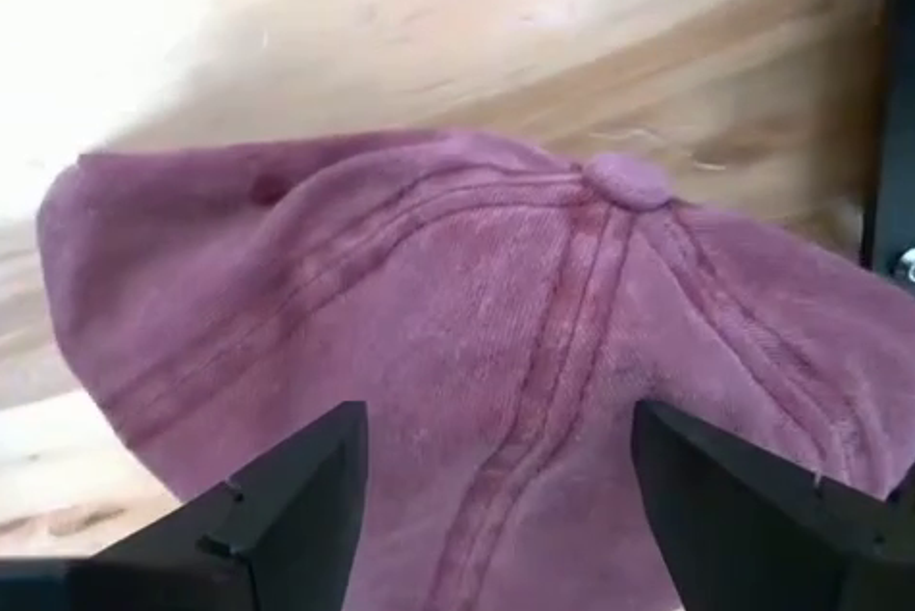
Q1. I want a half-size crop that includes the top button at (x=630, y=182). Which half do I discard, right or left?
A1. left

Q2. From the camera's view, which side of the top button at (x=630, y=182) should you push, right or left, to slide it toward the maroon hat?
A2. right

